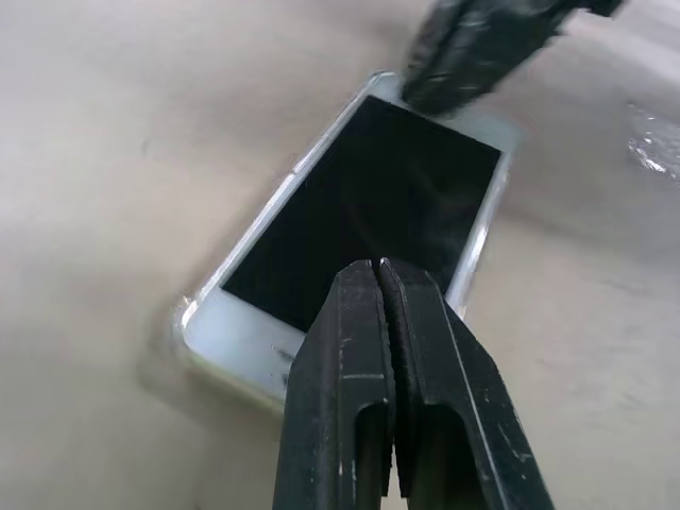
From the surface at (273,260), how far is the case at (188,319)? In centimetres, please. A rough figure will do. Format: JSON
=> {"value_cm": 3}
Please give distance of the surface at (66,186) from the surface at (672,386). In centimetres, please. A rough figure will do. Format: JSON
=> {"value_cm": 18}
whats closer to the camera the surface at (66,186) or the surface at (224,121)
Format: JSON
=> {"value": "surface at (66,186)"}
